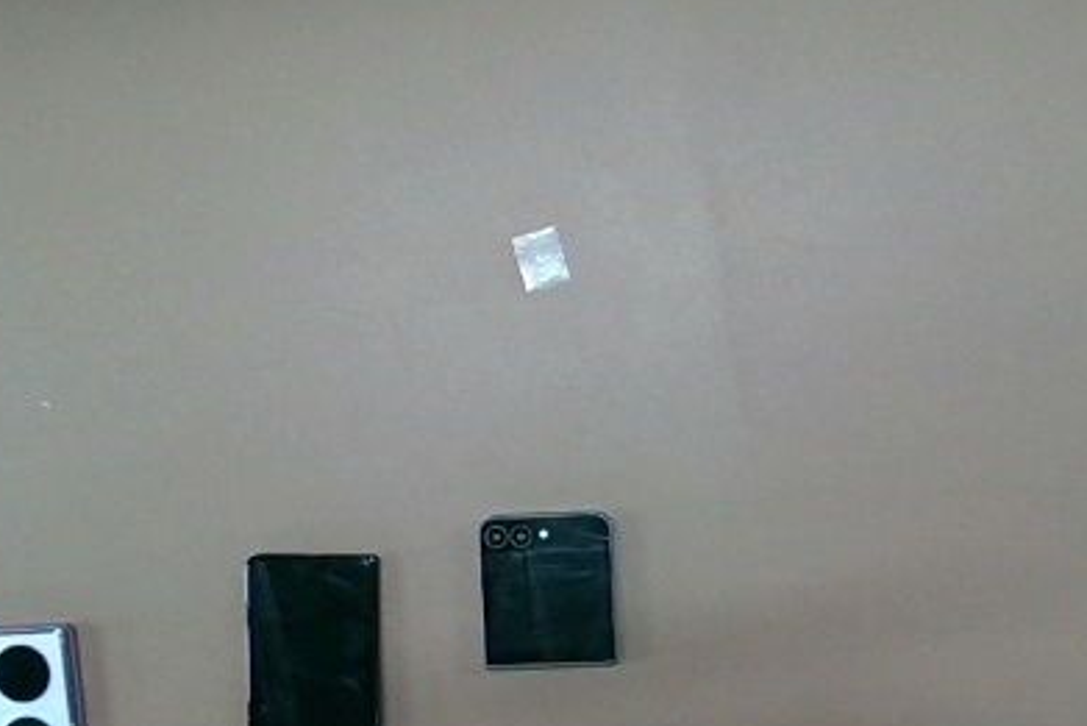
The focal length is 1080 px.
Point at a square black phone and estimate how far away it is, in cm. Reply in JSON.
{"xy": [549, 563], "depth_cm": 58.1}
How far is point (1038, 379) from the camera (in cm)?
58.0
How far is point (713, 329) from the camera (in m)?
0.578
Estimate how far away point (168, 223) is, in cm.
57.3
